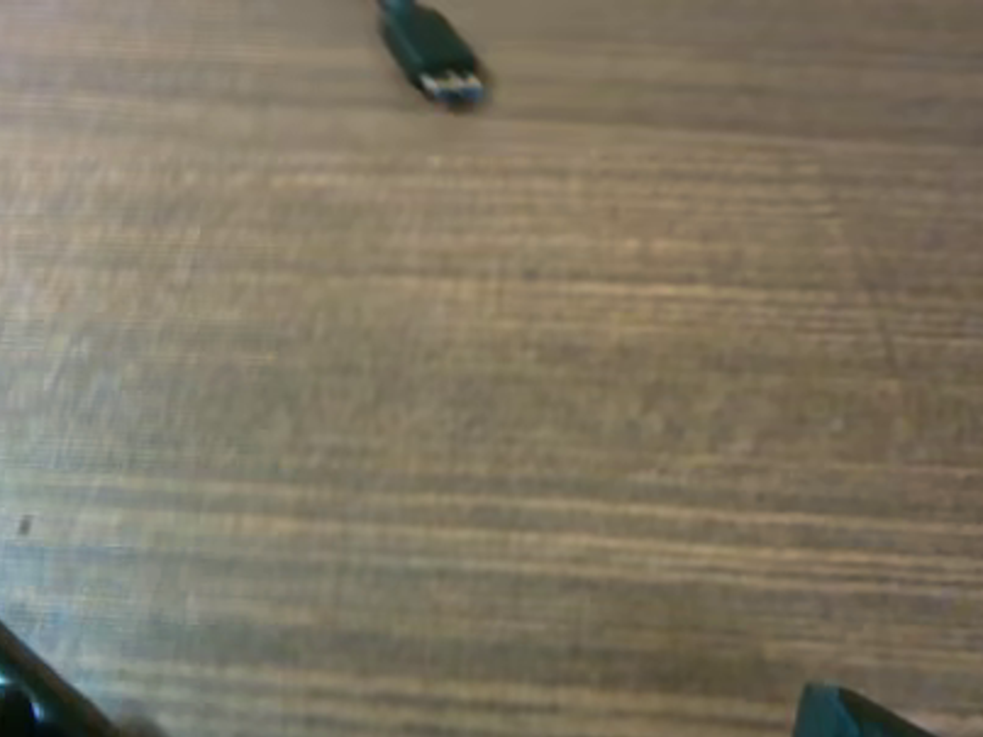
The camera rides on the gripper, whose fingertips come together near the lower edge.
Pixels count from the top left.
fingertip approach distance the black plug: 12.0 centimeters
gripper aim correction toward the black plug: right by 0.0 centimeters and up by 7.6 centimeters
